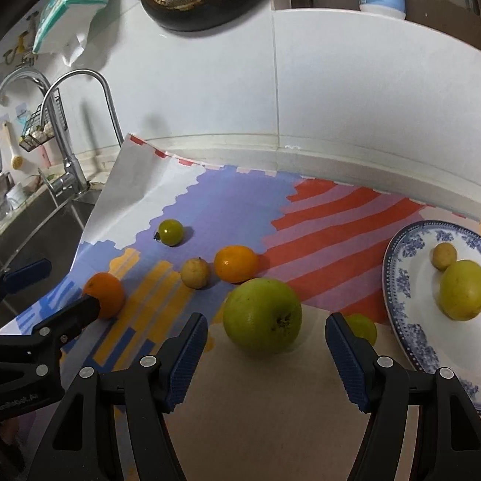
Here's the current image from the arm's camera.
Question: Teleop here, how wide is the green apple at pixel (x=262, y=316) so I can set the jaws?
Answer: approx. 4.8 centimeters

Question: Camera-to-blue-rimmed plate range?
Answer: approx. 16.2 centimeters

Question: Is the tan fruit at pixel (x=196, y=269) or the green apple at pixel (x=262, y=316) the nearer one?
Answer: the green apple

